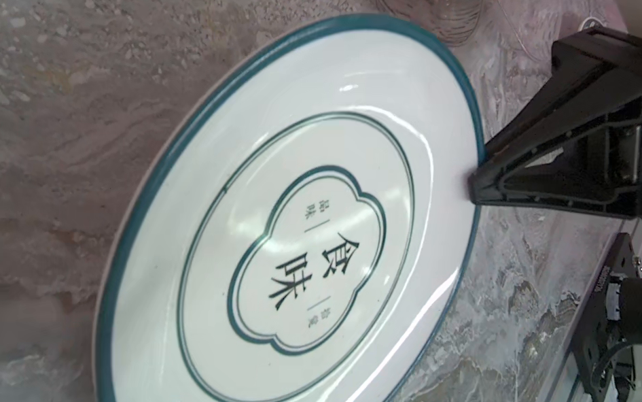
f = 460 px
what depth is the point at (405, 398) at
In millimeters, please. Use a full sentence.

The camera is separated from the point at (405, 398) by 261 mm.

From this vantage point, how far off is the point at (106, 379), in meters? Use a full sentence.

The z-distance from the camera to the point at (106, 379) is 0.119 m.

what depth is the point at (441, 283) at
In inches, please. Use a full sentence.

From the lens, the point at (441, 283) is about 8.9 in away.

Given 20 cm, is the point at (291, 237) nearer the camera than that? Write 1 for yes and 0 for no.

1

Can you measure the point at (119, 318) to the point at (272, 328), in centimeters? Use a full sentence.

Going straight from the point at (119, 318) to the point at (272, 328) covers 5.9 cm.

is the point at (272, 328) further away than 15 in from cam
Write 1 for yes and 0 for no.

0

